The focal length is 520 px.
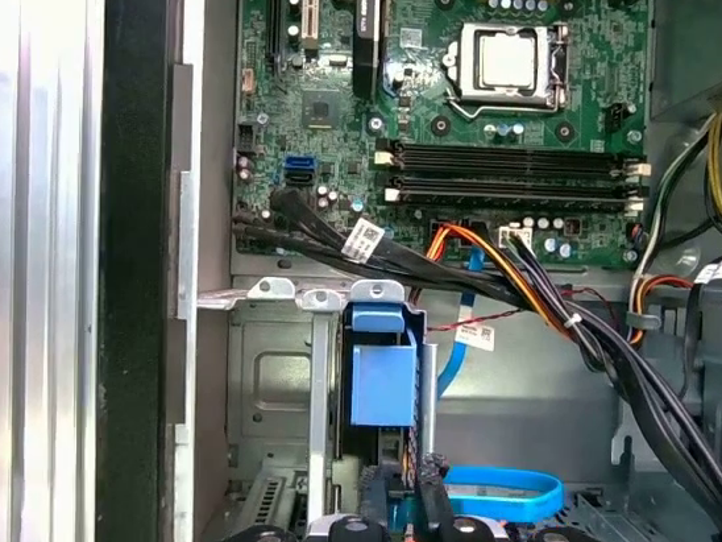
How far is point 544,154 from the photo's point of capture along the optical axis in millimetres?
306

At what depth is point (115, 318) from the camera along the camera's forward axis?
149mm

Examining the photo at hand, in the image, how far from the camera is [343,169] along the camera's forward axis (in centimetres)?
30.8

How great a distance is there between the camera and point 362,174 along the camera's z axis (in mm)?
308

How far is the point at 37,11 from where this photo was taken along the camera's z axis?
322 mm

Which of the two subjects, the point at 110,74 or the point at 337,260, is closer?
the point at 110,74

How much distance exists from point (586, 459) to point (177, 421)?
277 mm

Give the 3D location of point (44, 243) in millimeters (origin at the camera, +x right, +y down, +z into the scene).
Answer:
(-195, -17, 322)

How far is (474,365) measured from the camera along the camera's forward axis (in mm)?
329

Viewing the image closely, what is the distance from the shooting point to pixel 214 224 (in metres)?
0.269

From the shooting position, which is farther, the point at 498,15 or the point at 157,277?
the point at 498,15

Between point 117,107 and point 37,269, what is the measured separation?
221 mm

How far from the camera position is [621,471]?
1.077ft

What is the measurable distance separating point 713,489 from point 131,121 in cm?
25.0

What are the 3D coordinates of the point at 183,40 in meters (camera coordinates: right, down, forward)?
(-0.053, -0.068, 0.156)

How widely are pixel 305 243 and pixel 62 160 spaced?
180mm

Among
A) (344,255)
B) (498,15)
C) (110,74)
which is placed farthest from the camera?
(498,15)

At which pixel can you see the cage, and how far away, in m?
(278, 385), 0.321 m
